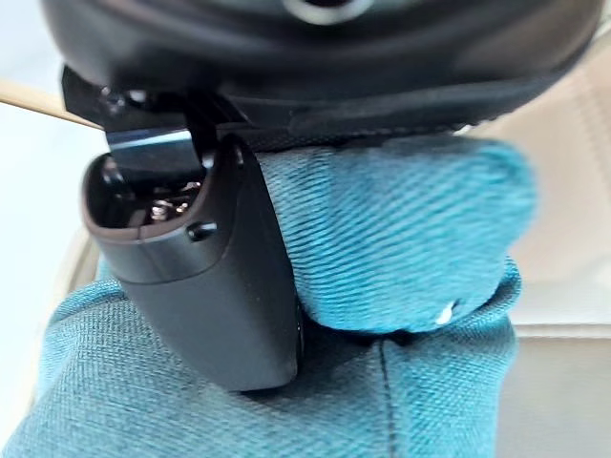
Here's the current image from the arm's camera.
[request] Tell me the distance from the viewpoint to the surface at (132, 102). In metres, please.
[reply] Maybe 0.049 meters.
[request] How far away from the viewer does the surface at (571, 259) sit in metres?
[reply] Approximately 0.170 meters.
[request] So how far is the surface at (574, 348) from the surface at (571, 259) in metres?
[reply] They're about 0.051 meters apart.
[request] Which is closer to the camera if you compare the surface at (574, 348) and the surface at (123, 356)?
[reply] That's the surface at (123, 356).
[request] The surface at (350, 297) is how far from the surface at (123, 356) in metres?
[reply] That's roughly 0.064 meters.
